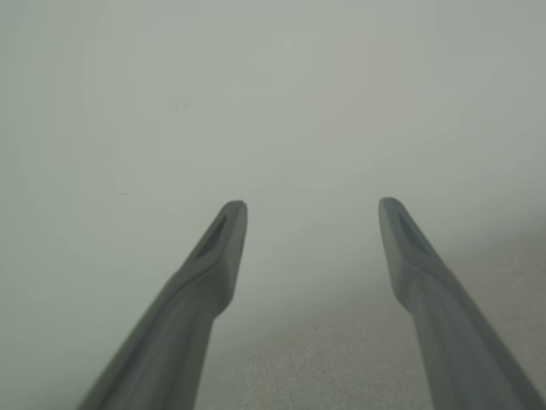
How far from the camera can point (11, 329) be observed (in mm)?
518

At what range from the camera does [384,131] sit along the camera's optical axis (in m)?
0.496

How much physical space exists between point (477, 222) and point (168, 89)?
0.553 m

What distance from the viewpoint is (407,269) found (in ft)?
0.252

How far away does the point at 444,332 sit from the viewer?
0.203ft

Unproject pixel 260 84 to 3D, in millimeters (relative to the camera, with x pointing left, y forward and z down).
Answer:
(18, 458, -166)

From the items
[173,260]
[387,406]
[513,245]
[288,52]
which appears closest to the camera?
[387,406]

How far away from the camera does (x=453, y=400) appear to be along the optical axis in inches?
2.17

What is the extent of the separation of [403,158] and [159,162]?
36.3 cm

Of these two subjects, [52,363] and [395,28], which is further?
[52,363]

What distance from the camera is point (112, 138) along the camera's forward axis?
0.458 m

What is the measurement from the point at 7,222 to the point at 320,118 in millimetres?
434

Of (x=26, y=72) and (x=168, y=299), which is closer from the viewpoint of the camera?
(x=168, y=299)

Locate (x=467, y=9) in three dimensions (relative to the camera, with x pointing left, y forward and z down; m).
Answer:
(-0.298, 0.456, -0.304)

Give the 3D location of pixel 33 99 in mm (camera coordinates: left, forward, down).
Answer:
(289, 434, -129)

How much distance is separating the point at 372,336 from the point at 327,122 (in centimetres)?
29.9

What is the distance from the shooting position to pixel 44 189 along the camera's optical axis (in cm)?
46.7

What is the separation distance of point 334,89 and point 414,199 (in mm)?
227

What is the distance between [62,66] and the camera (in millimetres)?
428

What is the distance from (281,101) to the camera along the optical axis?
46.7 cm

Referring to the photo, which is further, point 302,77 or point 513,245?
point 302,77

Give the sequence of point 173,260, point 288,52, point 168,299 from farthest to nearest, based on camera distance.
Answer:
point 173,260
point 288,52
point 168,299

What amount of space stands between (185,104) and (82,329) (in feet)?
1.173
